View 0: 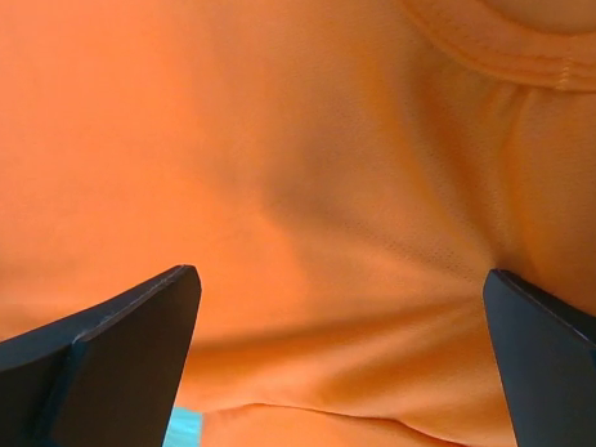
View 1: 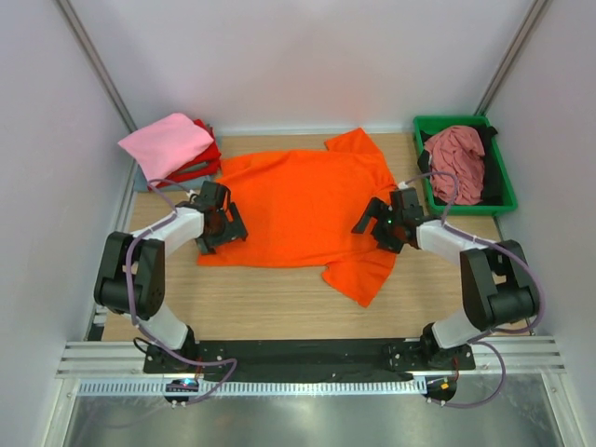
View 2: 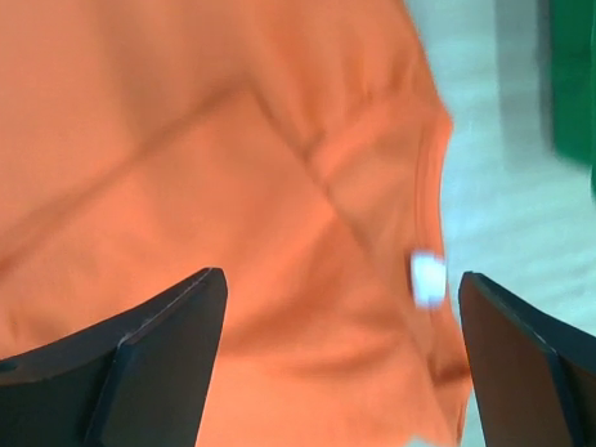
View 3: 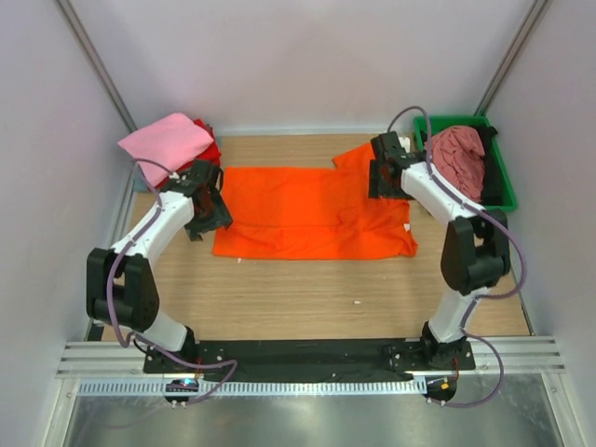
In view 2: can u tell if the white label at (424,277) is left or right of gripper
Pretty sure it's right.
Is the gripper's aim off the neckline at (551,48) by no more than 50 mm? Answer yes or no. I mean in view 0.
No
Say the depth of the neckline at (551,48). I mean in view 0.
115 mm, roughly.
